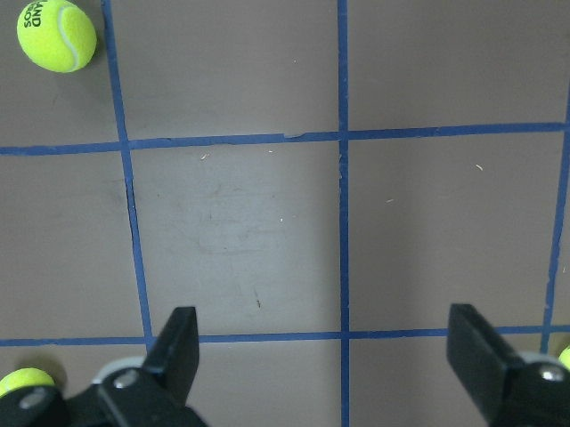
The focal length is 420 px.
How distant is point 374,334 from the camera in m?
0.50

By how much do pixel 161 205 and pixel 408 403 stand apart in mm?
388

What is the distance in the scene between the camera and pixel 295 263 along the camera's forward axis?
48.3 cm

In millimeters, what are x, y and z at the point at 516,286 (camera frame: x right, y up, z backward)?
(260, -86, -483)

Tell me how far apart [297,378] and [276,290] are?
120 mm

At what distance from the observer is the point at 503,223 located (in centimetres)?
46.6

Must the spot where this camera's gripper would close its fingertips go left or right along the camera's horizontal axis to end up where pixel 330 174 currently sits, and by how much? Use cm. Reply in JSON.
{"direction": "right", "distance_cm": 3.1}

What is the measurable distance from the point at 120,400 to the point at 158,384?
0.054 ft

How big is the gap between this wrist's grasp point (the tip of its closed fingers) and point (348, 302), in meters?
0.34

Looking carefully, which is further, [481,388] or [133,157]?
[133,157]

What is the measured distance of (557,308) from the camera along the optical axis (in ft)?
1.60

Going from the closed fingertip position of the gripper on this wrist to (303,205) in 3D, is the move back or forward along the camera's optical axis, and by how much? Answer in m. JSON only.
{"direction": "forward", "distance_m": 0.307}

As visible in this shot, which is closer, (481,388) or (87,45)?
(481,388)

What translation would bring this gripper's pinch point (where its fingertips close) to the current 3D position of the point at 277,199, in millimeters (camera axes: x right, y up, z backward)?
(-28, 52, -306)

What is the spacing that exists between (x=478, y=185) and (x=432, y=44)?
15.8 centimetres

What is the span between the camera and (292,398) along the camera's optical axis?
1.723ft

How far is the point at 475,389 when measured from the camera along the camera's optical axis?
0.12m

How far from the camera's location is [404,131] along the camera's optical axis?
44.5 centimetres

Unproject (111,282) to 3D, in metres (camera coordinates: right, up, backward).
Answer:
(-0.214, -0.084, -0.493)

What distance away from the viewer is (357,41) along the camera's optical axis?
425 mm

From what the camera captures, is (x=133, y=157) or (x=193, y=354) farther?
(x=133, y=157)

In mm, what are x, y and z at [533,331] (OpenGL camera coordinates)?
(287, -143, -496)

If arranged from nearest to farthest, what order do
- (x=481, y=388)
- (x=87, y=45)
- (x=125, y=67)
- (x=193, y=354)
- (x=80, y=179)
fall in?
1. (x=481, y=388)
2. (x=193, y=354)
3. (x=87, y=45)
4. (x=125, y=67)
5. (x=80, y=179)

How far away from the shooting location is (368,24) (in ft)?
1.38

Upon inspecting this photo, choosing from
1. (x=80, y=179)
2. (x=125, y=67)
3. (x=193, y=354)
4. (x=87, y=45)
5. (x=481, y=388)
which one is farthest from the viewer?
(x=80, y=179)

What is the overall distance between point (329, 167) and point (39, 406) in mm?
389

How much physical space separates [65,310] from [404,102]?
461 mm
